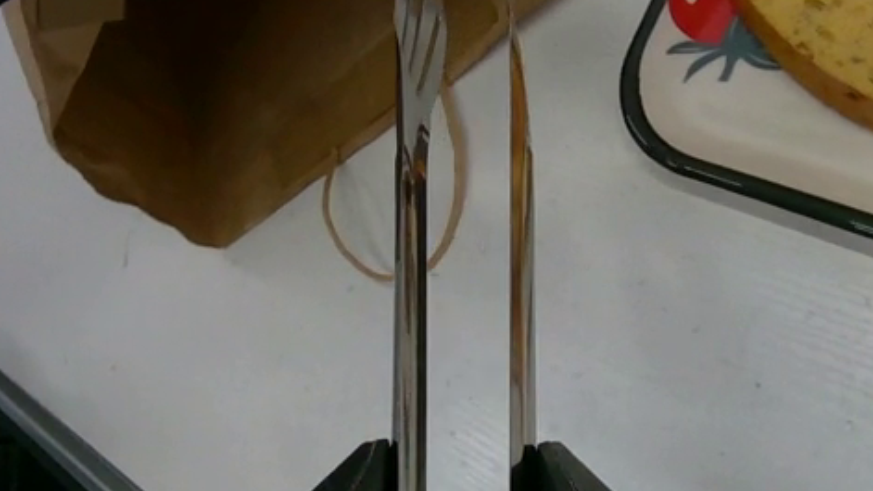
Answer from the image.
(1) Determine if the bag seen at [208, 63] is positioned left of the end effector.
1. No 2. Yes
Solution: 2
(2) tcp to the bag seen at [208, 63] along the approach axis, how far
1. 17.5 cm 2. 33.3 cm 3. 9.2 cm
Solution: 2
